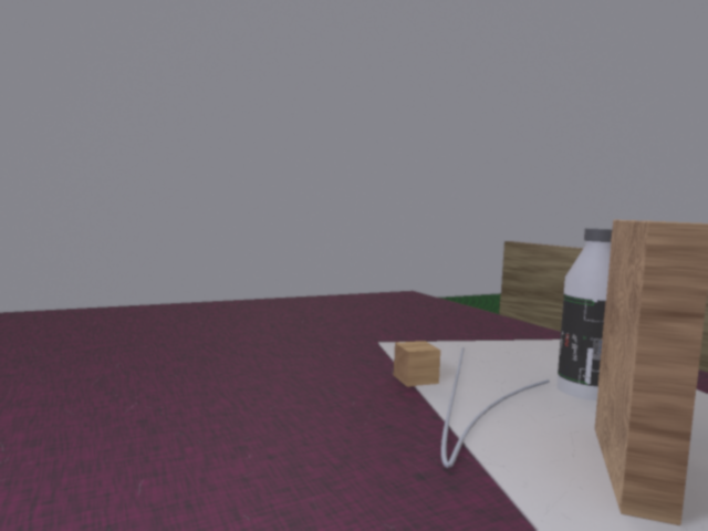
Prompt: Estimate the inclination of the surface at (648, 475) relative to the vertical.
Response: 0°

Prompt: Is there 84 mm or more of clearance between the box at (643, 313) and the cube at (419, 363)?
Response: yes

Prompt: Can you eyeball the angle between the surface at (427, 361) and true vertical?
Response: 0°

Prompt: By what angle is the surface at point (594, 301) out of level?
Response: 89°

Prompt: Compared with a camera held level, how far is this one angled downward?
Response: 6°

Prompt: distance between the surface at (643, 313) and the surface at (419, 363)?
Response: 274 mm

